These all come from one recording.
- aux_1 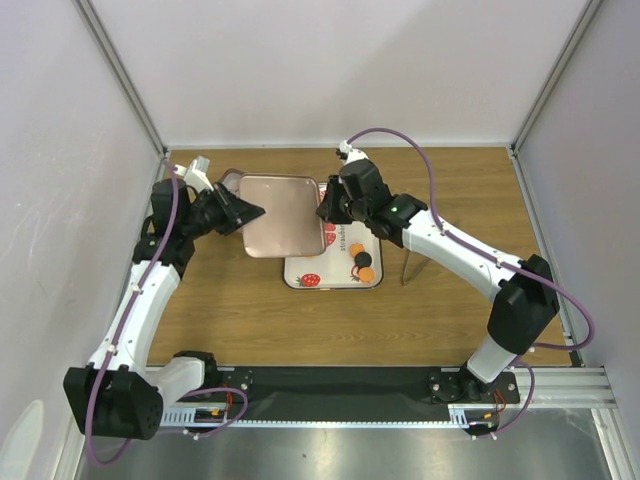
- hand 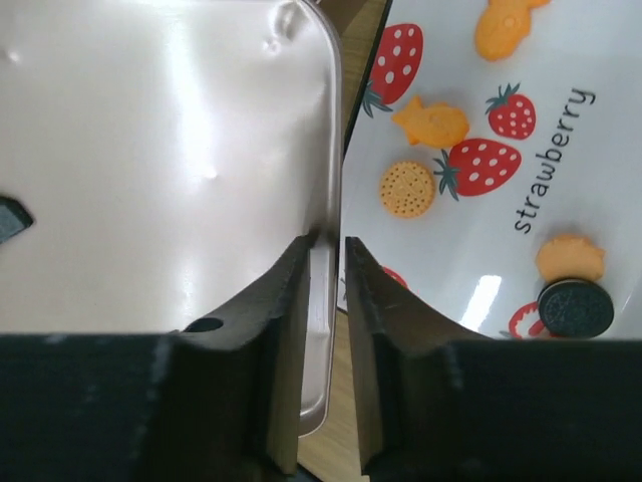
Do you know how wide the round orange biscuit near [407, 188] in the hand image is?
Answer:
Approx. 4.7 centimeters.
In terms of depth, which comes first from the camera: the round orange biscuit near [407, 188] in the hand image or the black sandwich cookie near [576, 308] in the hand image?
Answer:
The black sandwich cookie.
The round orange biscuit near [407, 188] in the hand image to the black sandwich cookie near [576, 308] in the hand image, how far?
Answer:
Approx. 15.0 centimeters.
